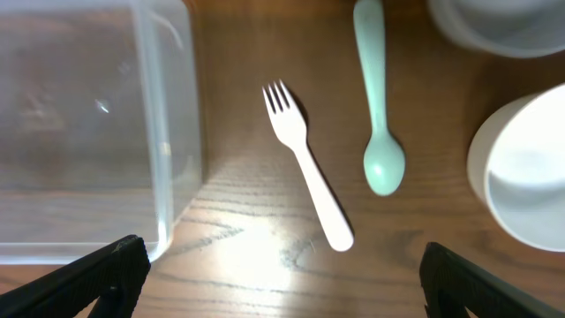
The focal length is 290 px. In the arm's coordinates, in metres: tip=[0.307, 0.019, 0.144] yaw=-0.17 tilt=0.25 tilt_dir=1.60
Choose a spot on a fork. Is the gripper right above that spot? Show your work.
Fork: pixel (287, 119)
Where the gripper would land: (289, 165)
Offset right in the image ≈ -0.003 m
Offset up in the image ≈ 0.040 m
Image right, in the arm's axes = (cos(yaw), sin(yaw)) = (cos(-0.17), sin(-0.17)) = (0.986, -0.169)
Image up, in the arm's axes = (-sin(yaw), cos(yaw)) = (0.169, 0.986)
Move = offset right * image right + offset up * image up = -0.003 * (0.986, -0.169) + 0.040 * (0.169, 0.986) = (0.004, 0.040) m
New position = tip + move = (0.307, 0.019) + (0.004, 0.040) = (0.311, 0.059) m
Length of the move = sqrt(0.004^2 + 0.040^2) = 0.040 m
Lined up (within 0.02 m)? 0.040 >= 0.02, so no
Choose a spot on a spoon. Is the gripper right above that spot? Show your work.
Spoon: pixel (383, 160)
Where the gripper would land: (289, 165)
Offset right in the image ≈ 0.077 m
Offset up in the image ≈ 0.008 m
Image right, in the arm's axes = (cos(yaw), sin(yaw)) = (cos(-0.17), sin(-0.17)) = (0.986, -0.169)
Image up, in the arm's axes = (-sin(yaw), cos(yaw)) = (0.169, 0.986)
Move = offset right * image right + offset up * image up = 0.077 * (0.986, -0.169) + 0.008 * (0.169, 0.986) = (0.077, -0.005) m
New position = tip + move = (0.307, 0.019) + (0.077, -0.005) = (0.384, 0.014) m
Length of the move = sqrt(0.077^2 + (-0.005)^2) = 0.077 m
Lined up (within 0.02 m)? 0.077 >= 0.02, so no
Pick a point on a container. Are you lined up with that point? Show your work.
Container: pixel (101, 179)
Where the gripper would land: (289, 165)
Offset right in the image ≈ -0.175 m
Offset up in the image ≈ -0.017 m
Image right, in the arm's axes = (cos(yaw), sin(yaw)) = (cos(-0.17), sin(-0.17)) = (0.986, -0.169)
Image up, in the arm's axes = (-sin(yaw), cos(yaw)) = (0.169, 0.986)
Move = offset right * image right + offset up * image up = -0.175 * (0.986, -0.169) + (-0.017) * (0.169, 0.986) = (-0.175, 0.013) m
New position = tip + move = (0.307, 0.019) + (-0.175, 0.013) = (0.132, 0.032) m
Length of the move = sqrt((-0.175)^2 + 0.013^2) = 0.175 m
Lined up (within 0.02 m)? 0.175 >= 0.02, so no
